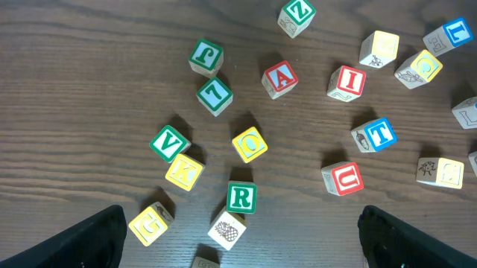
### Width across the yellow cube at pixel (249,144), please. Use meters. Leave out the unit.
0.030

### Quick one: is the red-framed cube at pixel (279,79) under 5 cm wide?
Yes

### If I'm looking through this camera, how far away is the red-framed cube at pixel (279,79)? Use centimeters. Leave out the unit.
26.9

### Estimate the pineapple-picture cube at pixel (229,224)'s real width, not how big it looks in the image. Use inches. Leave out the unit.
1.2

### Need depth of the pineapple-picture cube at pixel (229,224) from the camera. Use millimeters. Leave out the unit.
250

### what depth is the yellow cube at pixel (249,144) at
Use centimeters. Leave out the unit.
26.0

